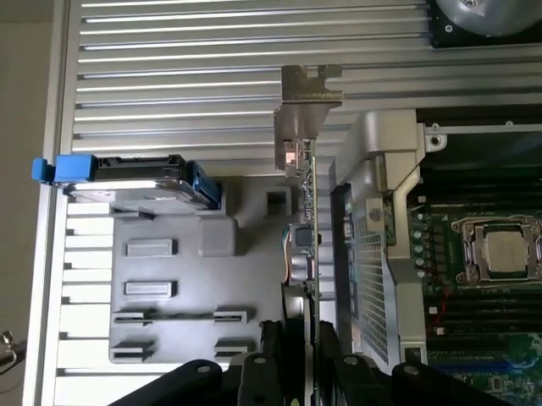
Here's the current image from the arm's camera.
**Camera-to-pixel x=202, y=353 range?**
approximately 37.5 centimetres

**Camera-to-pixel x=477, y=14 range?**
approximately 39.0 centimetres

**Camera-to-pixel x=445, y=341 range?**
approximately 34.8 centimetres

